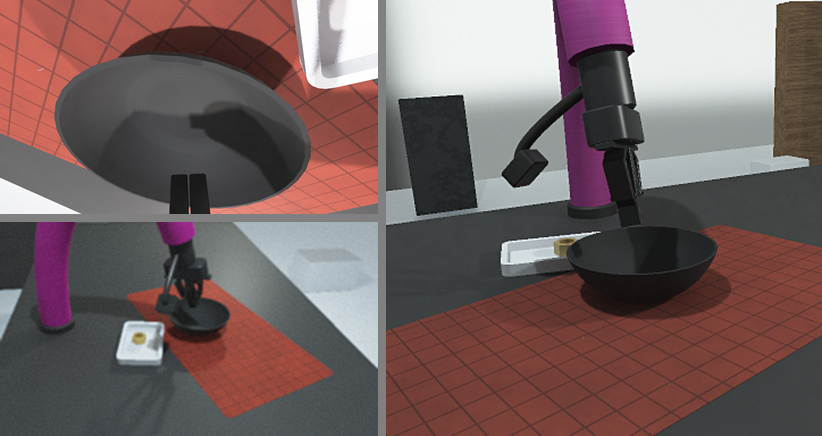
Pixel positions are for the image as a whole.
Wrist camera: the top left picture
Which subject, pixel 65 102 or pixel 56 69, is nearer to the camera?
pixel 65 102

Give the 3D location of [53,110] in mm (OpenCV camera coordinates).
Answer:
(-135, 3, 209)

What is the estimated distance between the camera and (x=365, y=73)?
0.119 m

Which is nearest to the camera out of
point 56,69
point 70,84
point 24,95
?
point 70,84

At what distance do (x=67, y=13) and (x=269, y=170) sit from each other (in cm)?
18.3

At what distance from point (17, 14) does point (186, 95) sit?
0.418ft

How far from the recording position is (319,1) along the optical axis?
10.9 centimetres

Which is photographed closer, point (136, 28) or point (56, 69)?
point (136, 28)

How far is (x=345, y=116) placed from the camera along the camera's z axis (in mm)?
164

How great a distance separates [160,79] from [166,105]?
2.8 cm

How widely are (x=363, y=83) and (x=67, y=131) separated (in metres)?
0.205

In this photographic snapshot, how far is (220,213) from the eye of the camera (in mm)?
339

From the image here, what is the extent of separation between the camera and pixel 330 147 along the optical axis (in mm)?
192

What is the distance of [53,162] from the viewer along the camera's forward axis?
29.5 centimetres

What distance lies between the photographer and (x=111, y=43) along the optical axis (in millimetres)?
147

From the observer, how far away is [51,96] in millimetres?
194

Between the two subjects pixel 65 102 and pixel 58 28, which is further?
pixel 58 28

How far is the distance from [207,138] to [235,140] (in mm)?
27

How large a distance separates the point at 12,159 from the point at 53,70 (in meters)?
0.224

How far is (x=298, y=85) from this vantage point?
0.493 feet

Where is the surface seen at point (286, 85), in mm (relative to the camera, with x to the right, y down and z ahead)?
(70, -15, 151)

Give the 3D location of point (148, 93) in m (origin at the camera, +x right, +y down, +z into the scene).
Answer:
(-0.033, -0.011, 0.169)

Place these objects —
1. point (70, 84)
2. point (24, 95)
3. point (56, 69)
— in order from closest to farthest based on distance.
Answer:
1. point (70, 84)
2. point (56, 69)
3. point (24, 95)
